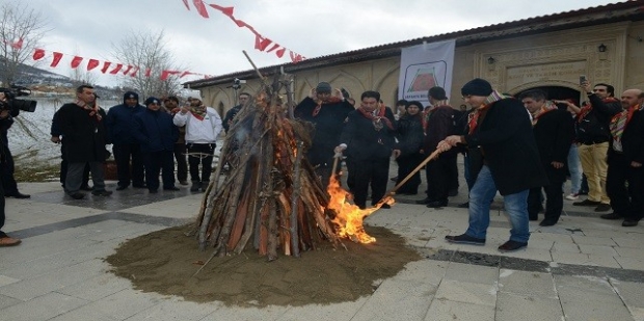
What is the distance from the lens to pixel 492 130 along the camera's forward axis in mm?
4254

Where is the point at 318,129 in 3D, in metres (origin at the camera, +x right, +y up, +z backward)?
(-0.06, 0.54, -6.99)

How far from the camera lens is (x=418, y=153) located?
8172 millimetres

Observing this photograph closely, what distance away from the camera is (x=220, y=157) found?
14.0ft

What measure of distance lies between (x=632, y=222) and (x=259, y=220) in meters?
5.17

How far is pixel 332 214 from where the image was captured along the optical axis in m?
4.43

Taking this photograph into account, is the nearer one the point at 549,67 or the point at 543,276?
the point at 543,276

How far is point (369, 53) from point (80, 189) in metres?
9.97

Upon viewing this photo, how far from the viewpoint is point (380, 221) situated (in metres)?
5.95

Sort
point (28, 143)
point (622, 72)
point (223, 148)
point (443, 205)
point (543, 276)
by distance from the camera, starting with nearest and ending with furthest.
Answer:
point (543, 276) < point (223, 148) < point (443, 205) < point (622, 72) < point (28, 143)

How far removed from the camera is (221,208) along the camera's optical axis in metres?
4.13

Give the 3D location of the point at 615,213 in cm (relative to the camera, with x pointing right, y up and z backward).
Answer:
(436, -79, -605)

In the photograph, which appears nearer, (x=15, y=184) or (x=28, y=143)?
(x=15, y=184)

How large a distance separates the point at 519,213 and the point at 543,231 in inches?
52.7

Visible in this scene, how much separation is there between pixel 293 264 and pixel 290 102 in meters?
1.65

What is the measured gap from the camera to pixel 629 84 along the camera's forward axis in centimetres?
1009

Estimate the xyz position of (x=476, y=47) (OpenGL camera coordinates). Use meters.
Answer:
(4.70, 3.45, -12.41)

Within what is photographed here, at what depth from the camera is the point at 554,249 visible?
14.7ft

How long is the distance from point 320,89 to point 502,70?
775cm

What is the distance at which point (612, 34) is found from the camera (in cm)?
1012

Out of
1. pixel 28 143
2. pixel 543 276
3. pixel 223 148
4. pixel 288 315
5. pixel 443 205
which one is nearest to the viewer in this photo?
pixel 288 315

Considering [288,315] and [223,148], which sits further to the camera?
[223,148]

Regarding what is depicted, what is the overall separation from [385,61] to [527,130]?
11.1 meters
